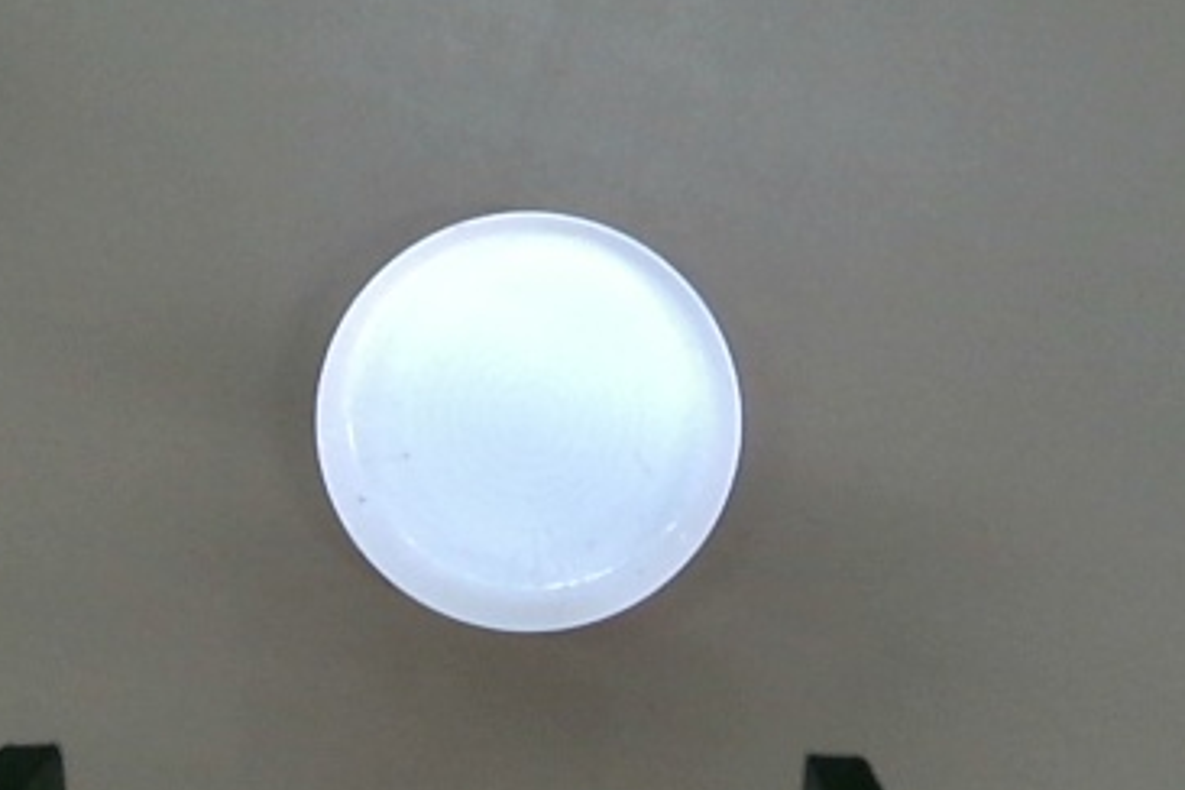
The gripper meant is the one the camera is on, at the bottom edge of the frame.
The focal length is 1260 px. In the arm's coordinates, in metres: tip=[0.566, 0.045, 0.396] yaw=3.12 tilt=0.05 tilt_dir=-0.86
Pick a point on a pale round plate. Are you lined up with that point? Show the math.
Pale round plate: pixel (532, 422)
Going straight down, the gripper lands at: (526, 392)
Offset right in the picture ≈ 0.002 m
Offset up in the picture ≈ -0.013 m
Picture right, in the arm's axes = (cos(yaw), sin(yaw)) = (cos(3.12), sin(3.12)) = (-1.000, 0.022)
Picture up, in the arm's axes = (-sin(yaw), cos(yaw)) = (-0.022, -1.000)
Move = offset right × picture right + offset up × picture up = 0.002 × (-1.000, 0.022) + (-0.013) × (-0.022, -1.000) = (-0.002, 0.013) m
Target = tip + move = (0.566, 0.045) + (-0.002, 0.013) = (0.564, 0.058) m
Distance to move = √((-0.002)² + 0.013²) = 0.013 m
Lined up (within 0.02 m)? 0.013 < 0.02, so yes
